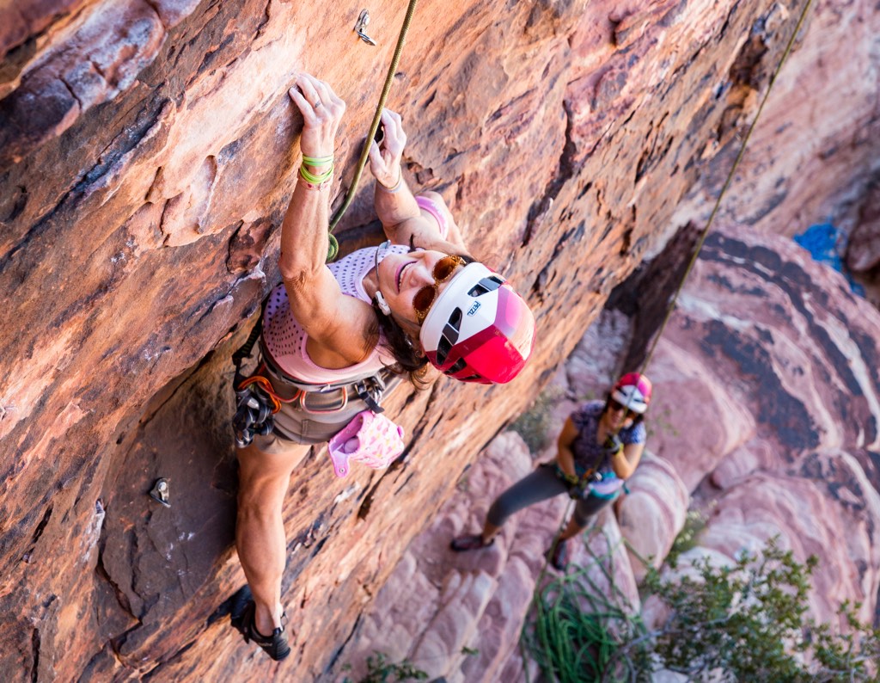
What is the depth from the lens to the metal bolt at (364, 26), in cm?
253.5
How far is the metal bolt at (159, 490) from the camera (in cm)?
336.9
